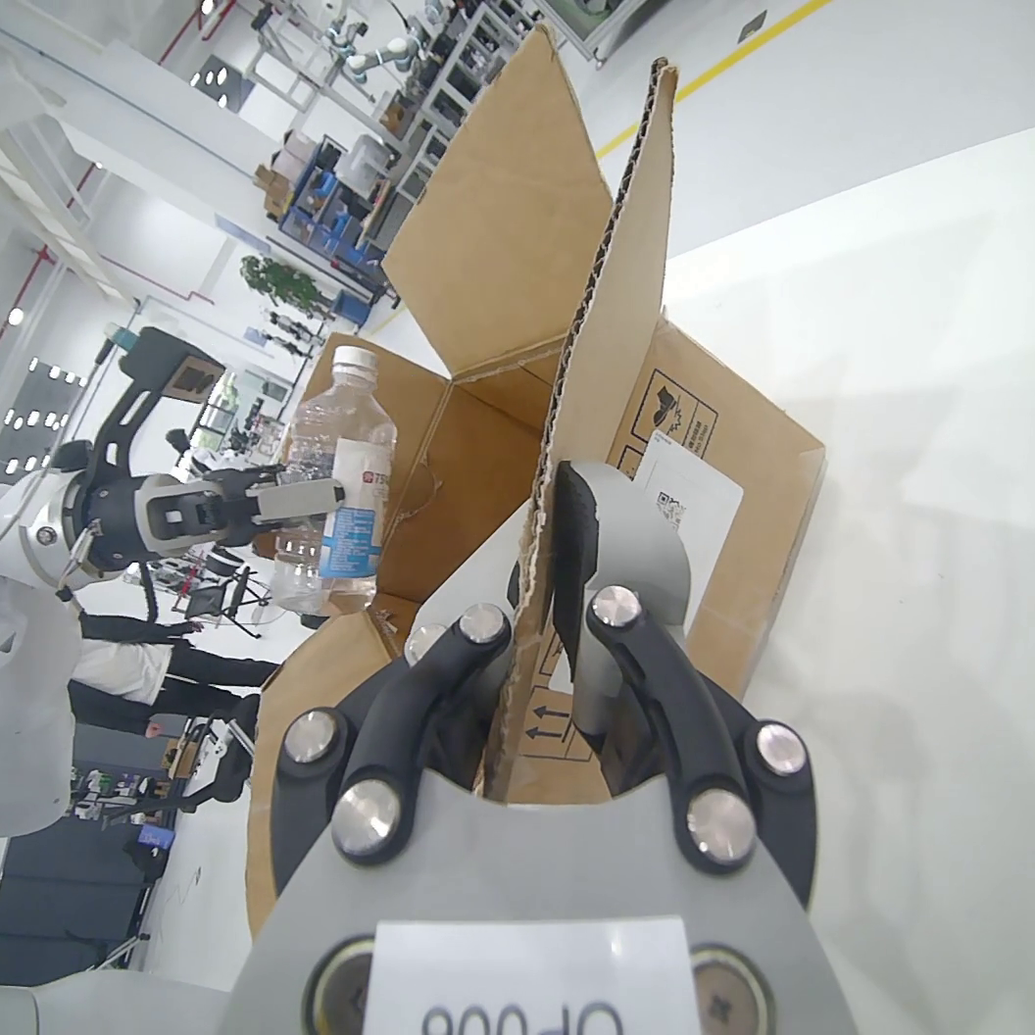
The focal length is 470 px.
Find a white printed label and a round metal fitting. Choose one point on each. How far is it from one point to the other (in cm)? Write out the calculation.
White printed label: at (361, 465), depth: about 30.8 cm
Round metal fitting: at (717, 817), depth: about 5.7 cm
Gap in the image plane: about 16.4 cm
Depth gap = 30.8 - 5.7 = 25.1 cm
Straight-line distance = sqrt(gap in the image plane^2 + depth gap^2) = sqrt(16.4^2 + 25.1^2) = 30.0 cm
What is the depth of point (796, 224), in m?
0.413
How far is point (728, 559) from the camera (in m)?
0.244
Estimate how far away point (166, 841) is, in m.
3.911
